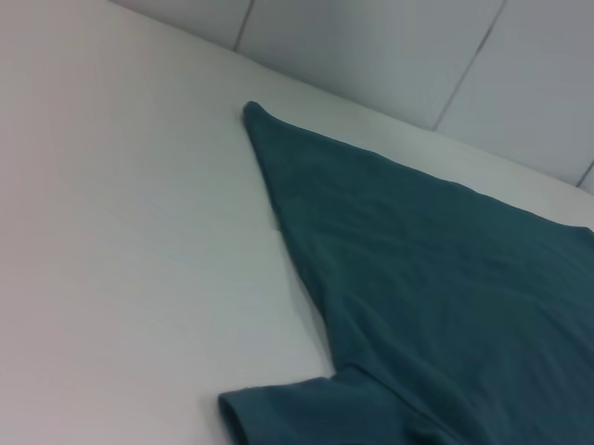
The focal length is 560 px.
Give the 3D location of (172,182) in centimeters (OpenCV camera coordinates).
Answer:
(-8.5, -3.2, 40.7)

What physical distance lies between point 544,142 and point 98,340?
107.6 centimetres

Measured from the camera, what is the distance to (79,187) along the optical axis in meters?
0.346

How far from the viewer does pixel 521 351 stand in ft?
1.285

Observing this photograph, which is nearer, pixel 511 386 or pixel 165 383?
pixel 165 383

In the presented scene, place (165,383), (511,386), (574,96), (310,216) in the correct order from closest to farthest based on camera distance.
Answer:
(165,383)
(511,386)
(310,216)
(574,96)

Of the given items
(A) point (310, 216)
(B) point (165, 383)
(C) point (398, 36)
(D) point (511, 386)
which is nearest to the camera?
(B) point (165, 383)

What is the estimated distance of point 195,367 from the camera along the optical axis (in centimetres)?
25.1

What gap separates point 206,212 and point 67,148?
10.3 cm

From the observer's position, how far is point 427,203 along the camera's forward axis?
624mm

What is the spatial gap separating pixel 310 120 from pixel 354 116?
0.169 m

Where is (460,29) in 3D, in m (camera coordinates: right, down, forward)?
(0.289, -0.337, 0.971)

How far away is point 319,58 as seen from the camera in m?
0.952

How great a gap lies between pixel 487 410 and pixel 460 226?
0.323 meters

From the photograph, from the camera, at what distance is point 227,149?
517 mm

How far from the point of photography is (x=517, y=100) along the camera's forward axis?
106.3cm

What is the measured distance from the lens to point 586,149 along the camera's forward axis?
1155 millimetres

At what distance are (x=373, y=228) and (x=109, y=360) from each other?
29.7 centimetres

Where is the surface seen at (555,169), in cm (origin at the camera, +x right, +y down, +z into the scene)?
(53.8, -11.7, 116.1)

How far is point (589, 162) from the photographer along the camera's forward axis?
117.4cm

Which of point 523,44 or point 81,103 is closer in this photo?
point 81,103

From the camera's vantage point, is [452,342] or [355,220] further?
[355,220]

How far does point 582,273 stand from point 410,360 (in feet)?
1.365
